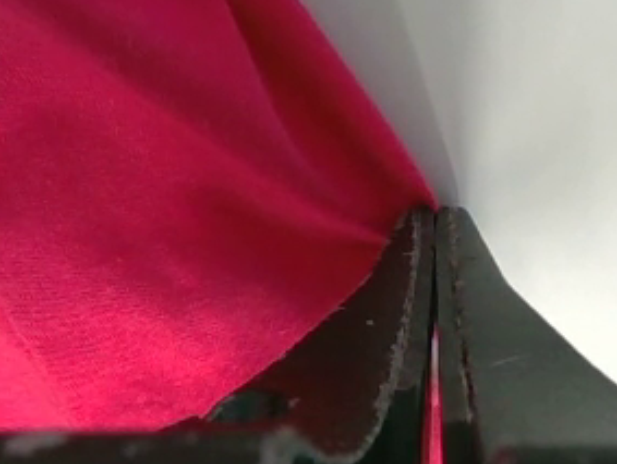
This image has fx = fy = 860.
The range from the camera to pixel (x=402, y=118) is 14.6 centimeters.
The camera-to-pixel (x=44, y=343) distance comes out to 15.8 centimeters.
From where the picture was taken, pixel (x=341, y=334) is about 9.6 centimeters away.
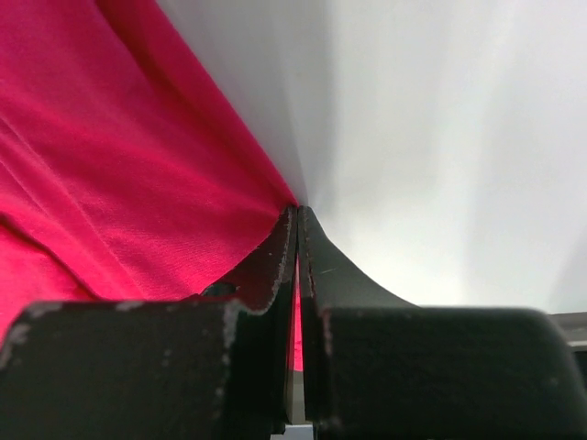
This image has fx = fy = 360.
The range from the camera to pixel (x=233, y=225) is 15.0 centimeters.
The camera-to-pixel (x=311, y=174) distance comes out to 14.8 centimeters.
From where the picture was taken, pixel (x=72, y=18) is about 10.5 centimeters away.
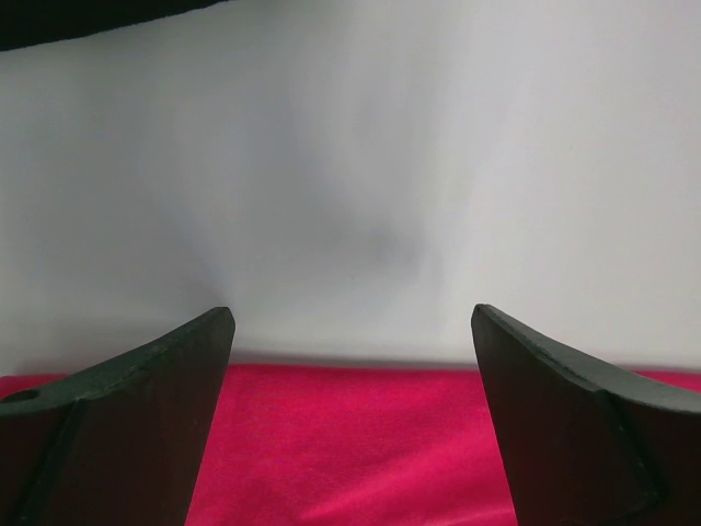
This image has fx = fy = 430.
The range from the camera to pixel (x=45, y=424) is 6.1 centimeters.
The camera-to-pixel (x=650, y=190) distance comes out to 19.2 centimeters.
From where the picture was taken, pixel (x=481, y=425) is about 19.3 centimeters away.
